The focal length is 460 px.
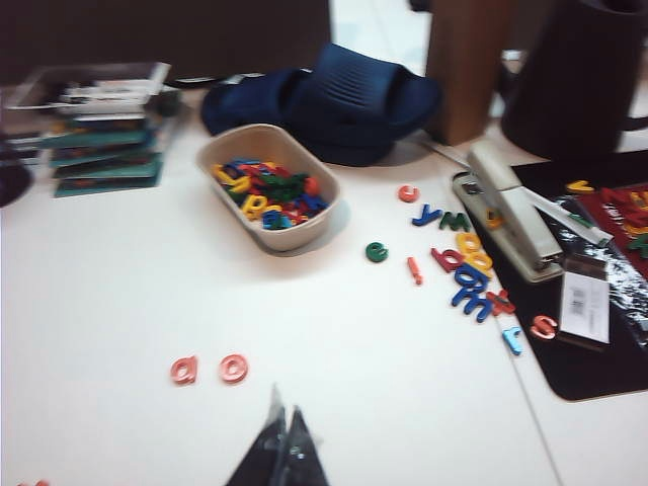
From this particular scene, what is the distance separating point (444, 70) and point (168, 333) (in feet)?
1.39

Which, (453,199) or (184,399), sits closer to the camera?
(184,399)

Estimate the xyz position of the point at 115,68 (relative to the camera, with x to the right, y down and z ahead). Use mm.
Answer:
(-282, -229, 611)

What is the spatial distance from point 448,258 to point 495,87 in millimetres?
240

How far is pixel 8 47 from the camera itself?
636mm

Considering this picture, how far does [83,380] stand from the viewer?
403 mm

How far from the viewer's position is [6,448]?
365mm

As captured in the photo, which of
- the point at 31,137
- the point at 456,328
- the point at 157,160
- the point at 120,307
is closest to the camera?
the point at 456,328

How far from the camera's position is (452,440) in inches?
13.92

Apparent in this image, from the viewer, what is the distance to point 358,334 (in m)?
0.42

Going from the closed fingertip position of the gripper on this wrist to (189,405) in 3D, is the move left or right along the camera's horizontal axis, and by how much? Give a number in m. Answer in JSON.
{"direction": "left", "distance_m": 0.107}

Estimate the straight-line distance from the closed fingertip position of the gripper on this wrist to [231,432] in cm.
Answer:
30.2

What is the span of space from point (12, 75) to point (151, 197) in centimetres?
32.4

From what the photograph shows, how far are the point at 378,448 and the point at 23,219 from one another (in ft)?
1.58

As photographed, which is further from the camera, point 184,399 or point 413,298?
point 413,298

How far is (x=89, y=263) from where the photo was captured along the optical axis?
495 mm

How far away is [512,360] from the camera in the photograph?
396 millimetres

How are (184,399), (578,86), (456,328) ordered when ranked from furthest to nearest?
(578,86) > (456,328) > (184,399)

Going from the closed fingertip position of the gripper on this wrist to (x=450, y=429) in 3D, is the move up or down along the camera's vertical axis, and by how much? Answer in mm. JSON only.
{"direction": "down", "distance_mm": 109}

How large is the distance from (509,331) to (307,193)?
0.842 ft

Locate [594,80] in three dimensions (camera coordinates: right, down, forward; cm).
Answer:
(28.8, -17.5, 50.2)

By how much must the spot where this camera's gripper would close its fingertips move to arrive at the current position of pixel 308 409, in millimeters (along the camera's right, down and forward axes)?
(-9, 100, 280)

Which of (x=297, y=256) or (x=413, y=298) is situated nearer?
(x=413, y=298)

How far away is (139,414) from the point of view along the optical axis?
1.248ft

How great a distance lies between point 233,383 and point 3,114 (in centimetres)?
58.8

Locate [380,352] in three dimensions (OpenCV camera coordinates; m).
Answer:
(0.045, 0.098, 0.407)

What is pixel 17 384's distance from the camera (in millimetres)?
403
